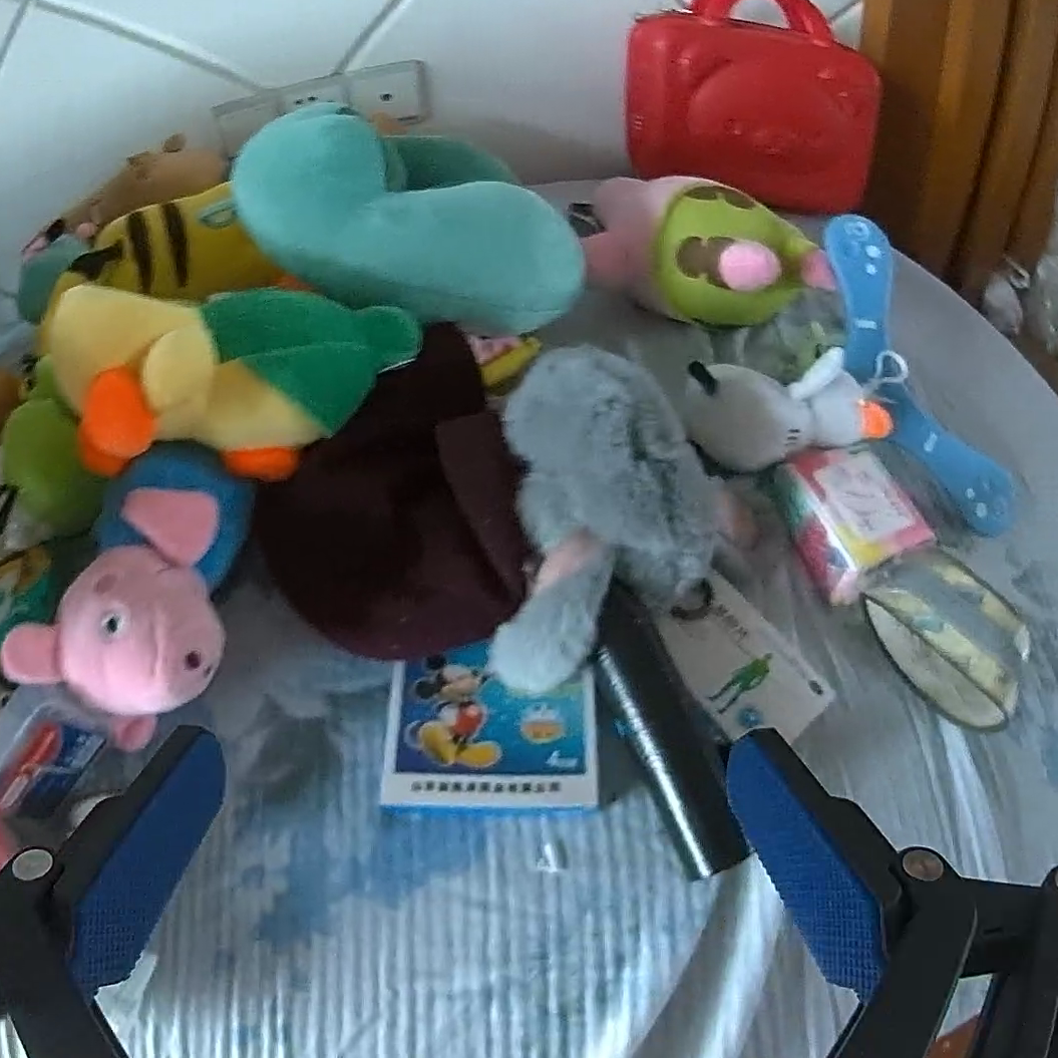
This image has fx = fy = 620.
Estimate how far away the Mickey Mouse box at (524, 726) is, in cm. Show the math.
True size ≈ 9.9 cm
Endpoints: (388, 725), (598, 728)
Apparent size = √((598 - 388)² + (728 - 725)²) = 210 px
Depth = focal length × true size / apparent size = 620 × 9.9 / 210 = 29.2 cm
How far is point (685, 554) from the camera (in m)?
0.274
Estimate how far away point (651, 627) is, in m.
0.278
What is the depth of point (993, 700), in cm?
22.2
